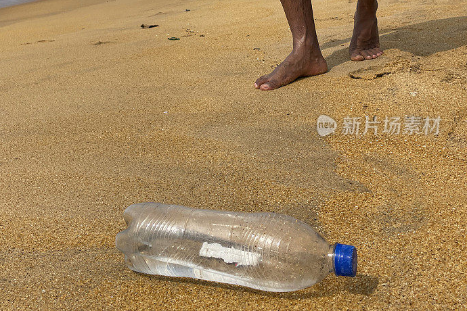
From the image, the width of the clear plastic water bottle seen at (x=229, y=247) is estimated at 6.5 cm.
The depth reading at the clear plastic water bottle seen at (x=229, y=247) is 64.0 cm.
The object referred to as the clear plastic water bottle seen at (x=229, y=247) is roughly 22.5 cm long.
